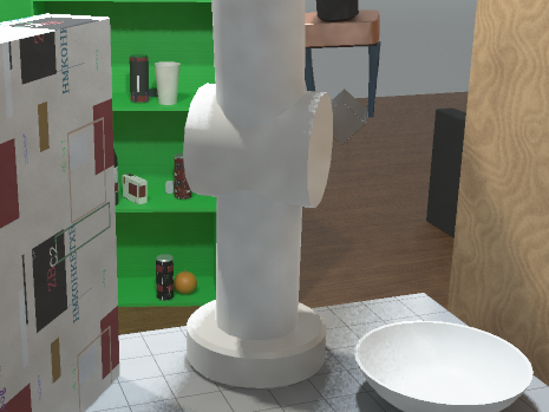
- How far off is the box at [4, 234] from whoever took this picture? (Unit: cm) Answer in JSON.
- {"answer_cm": 55.8}
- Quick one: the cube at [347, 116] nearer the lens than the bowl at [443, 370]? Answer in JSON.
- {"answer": false}
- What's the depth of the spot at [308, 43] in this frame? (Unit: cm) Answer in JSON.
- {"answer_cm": 101.9}
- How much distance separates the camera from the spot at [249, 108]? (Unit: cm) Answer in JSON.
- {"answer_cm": 68.3}
